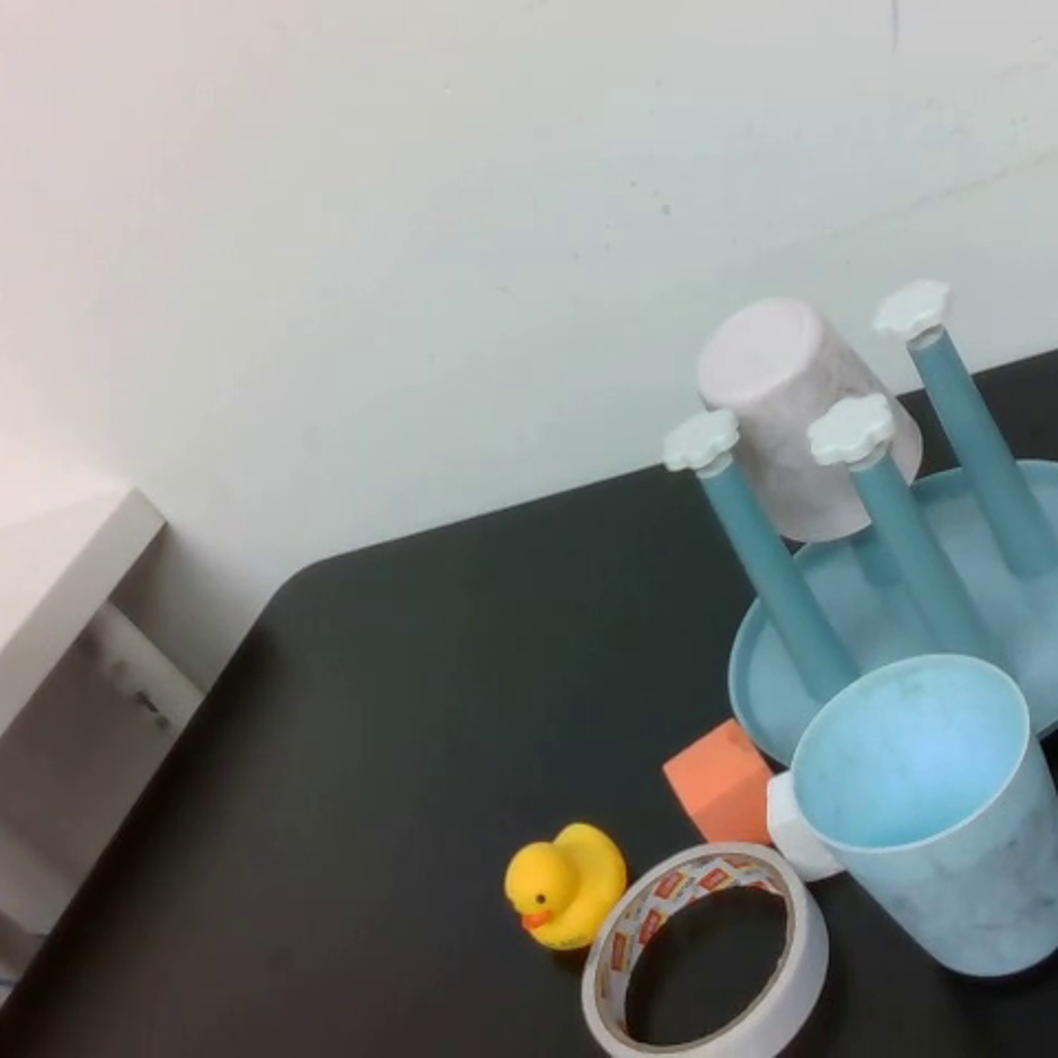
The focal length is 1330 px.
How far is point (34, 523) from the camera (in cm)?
99.5
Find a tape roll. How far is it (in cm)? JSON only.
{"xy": [726, 865], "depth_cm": 48.2}
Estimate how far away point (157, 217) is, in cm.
76.9
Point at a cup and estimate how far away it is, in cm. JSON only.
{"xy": [922, 781], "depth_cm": 42.7}
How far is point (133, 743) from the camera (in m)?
1.093
